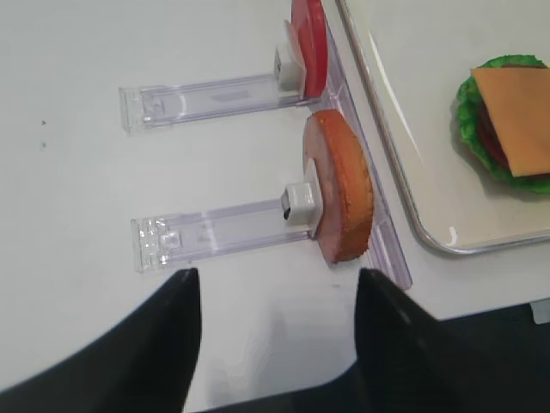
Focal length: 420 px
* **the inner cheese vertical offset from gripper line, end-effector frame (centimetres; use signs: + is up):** 2.3
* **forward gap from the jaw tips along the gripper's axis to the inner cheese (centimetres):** 20.4
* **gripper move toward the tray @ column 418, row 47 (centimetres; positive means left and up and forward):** (-13.1, 4.9, 29.7)
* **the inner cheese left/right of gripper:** right
